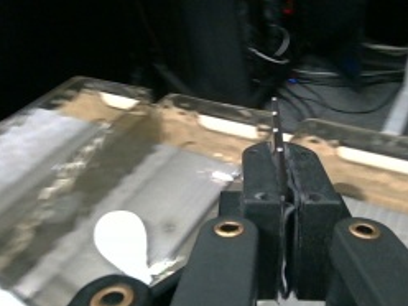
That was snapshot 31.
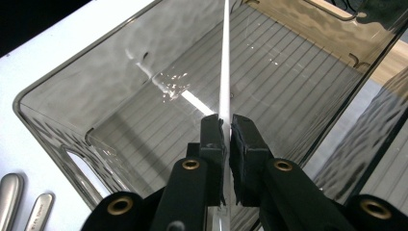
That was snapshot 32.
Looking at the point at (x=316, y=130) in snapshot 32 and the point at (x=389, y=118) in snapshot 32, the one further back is the point at (x=316, y=130) in snapshot 32.
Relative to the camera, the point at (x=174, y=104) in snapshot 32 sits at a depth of 20.9 centimetres.
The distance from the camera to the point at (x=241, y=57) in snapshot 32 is 22.8 centimetres.
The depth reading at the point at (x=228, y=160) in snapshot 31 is 44.2 centimetres.
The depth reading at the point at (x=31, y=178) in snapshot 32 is 18.9 centimetres.
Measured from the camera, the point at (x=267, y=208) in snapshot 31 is 7.4 centimetres away.
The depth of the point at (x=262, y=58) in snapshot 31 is 160.6 centimetres.
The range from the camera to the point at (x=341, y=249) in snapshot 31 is 6.4 centimetres.
